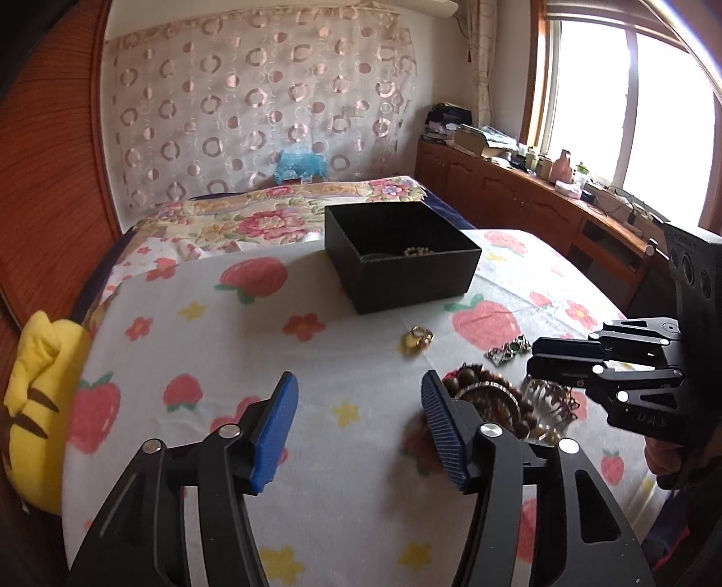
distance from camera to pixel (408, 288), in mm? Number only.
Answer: 249
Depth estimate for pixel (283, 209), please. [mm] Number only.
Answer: 1125
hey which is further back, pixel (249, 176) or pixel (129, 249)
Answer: pixel (249, 176)
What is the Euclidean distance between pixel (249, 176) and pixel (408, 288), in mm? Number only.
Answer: 1973
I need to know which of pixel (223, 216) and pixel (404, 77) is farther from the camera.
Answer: pixel (404, 77)
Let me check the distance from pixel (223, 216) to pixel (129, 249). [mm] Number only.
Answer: 449
